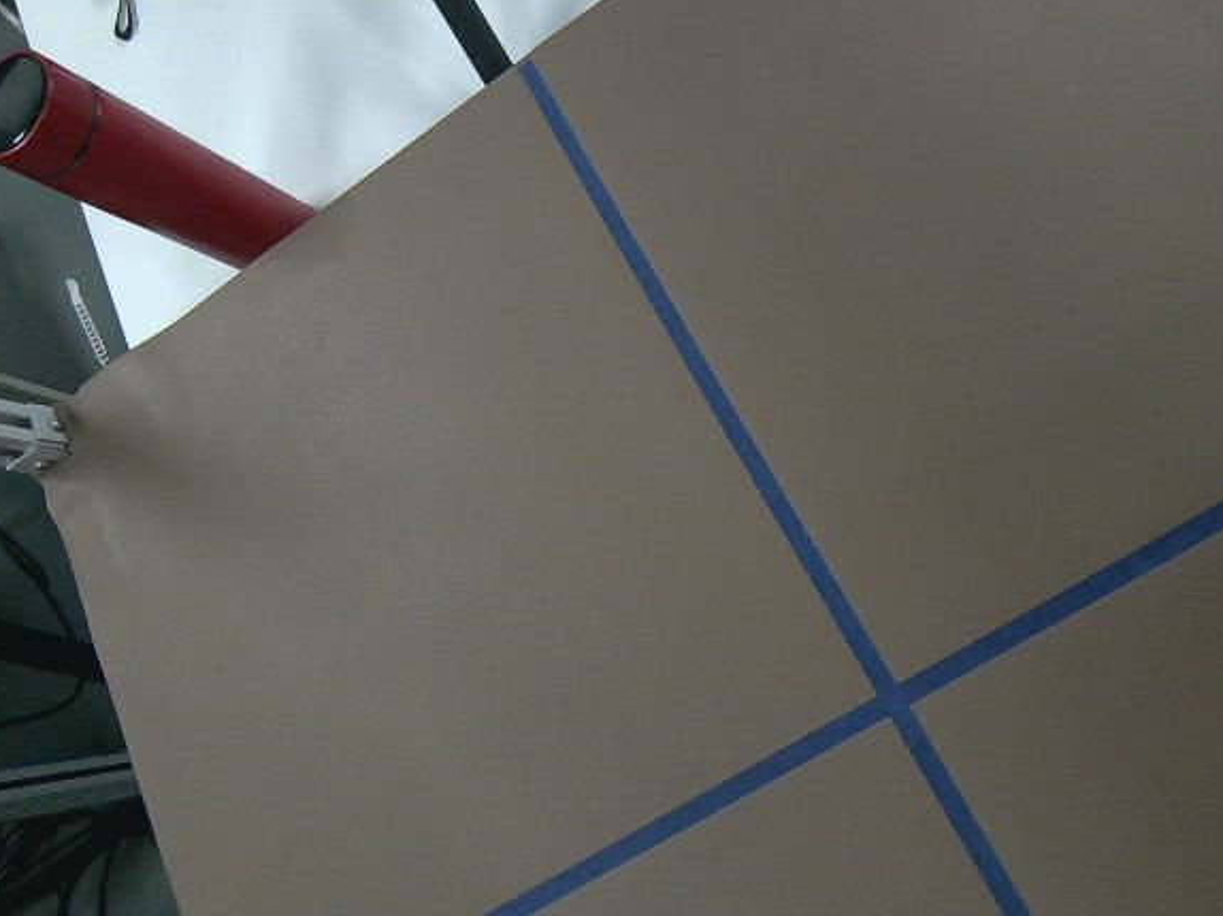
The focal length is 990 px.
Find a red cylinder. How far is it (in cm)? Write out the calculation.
Pixel: (86, 143)
Opposite edges: (111, 212), (161, 125)
Size in pixels = sqrt((161 - 111)^2 + (212 - 125)^2) = 100 px
Real size: about 5.8 cm
Depth = focal length * real size / size in pixels = 990 * 5.8 / 100 = 57.4 cm
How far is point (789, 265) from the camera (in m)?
0.495
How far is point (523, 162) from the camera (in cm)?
55.7
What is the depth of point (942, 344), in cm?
46.2
